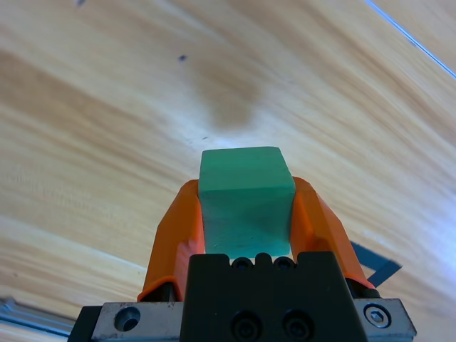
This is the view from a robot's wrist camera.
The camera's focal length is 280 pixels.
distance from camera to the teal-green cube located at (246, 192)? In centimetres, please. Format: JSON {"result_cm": 12.0}
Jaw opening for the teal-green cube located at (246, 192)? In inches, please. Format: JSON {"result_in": 1.6}
